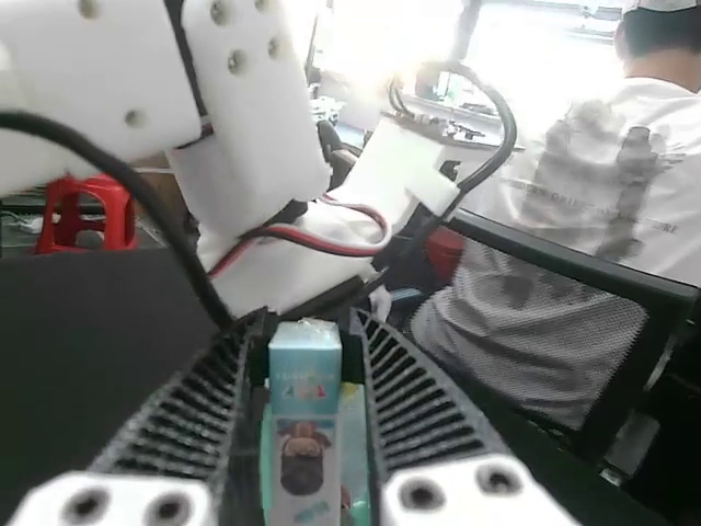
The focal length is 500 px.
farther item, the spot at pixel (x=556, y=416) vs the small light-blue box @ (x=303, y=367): the spot at pixel (x=556, y=416)
